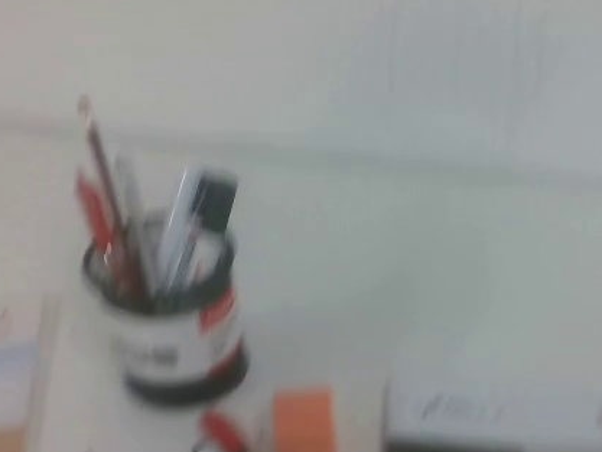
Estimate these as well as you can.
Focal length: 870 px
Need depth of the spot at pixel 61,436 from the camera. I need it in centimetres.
54.1 centimetres.
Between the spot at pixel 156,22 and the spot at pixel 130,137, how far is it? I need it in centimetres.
12.6 centimetres.
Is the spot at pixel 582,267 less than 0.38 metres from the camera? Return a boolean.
False
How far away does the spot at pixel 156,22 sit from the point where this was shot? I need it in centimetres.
79.1 centimetres.
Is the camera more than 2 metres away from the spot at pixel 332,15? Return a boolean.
False
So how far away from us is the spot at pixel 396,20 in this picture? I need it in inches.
28.6 inches.
